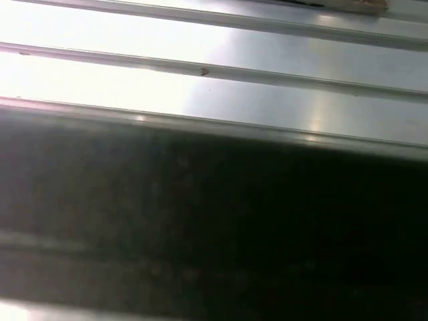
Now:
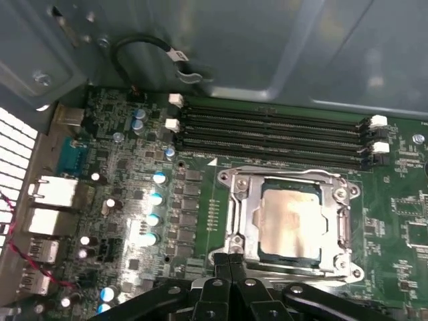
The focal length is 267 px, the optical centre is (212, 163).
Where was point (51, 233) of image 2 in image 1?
out of view
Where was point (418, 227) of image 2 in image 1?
out of view
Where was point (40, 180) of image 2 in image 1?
out of view
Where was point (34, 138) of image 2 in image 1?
out of view
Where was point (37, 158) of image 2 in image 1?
out of view
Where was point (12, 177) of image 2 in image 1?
out of view
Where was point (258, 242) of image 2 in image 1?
out of view
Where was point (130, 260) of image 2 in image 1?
out of view
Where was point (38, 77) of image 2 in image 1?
out of view
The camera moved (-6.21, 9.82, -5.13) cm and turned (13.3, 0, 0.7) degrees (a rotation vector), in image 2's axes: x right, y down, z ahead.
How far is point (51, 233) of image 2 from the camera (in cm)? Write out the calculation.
In image 1: out of view, so can't triangulate
Estimated depth ≈ 15.3 cm
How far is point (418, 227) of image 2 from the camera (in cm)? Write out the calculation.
In image 1: out of view, so can't triangulate
Estimated depth ≈ 18.4 cm
